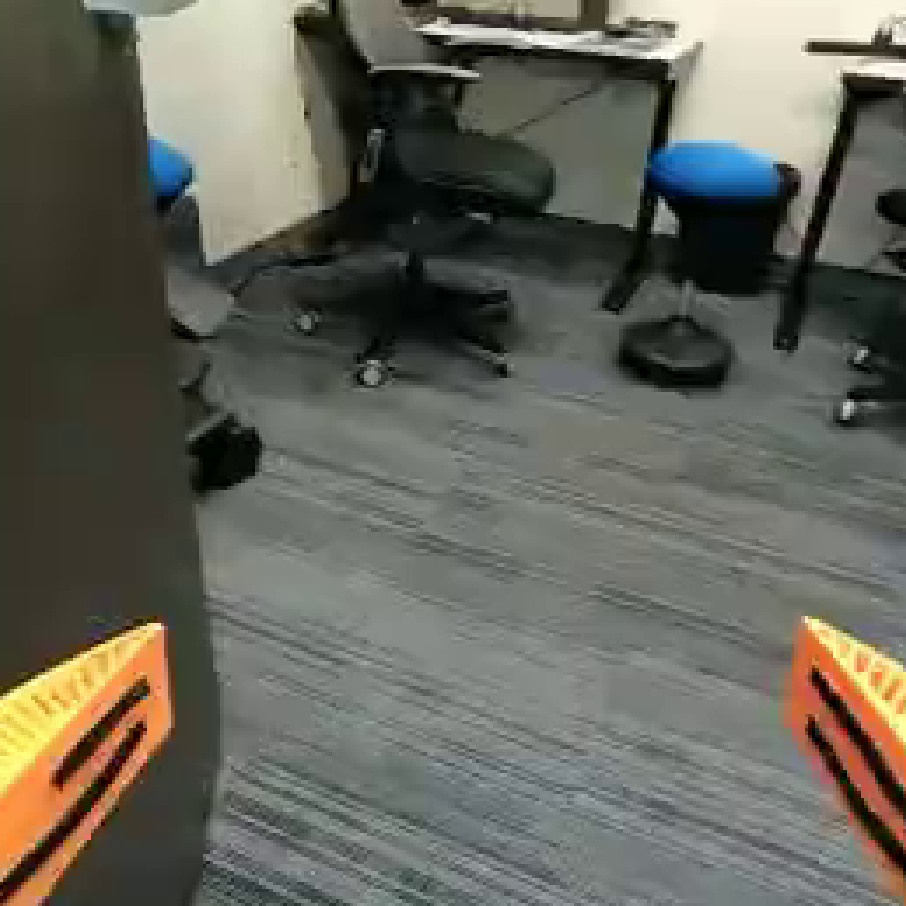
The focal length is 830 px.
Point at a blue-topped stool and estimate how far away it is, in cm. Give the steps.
Location: (732, 194)
Edge pixels: (648, 380), (736, 144)
Size in pixels = √((736 − 648)² + (380 − 144)²) = 252 px
True size ≈ 62.8 cm
Distance from the camera = focal length × true size / size in pixels = 830 × 62.8 / 252 = 206.8 cm
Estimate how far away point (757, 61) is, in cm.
267.5
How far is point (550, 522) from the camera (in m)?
1.746
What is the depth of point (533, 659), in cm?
143.0
